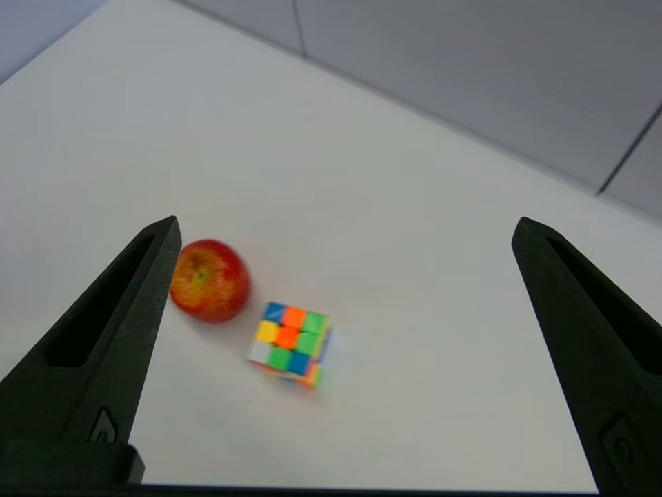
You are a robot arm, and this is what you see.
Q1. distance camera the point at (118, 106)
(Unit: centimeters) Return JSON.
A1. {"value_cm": 59.7}

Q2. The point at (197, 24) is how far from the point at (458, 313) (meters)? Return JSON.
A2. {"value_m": 0.569}

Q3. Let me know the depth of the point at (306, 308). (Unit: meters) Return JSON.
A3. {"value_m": 0.469}

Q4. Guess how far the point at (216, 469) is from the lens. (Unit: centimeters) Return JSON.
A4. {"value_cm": 40.1}

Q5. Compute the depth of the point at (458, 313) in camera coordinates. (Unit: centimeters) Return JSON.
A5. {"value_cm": 46.2}

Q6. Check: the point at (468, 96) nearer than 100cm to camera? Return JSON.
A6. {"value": true}

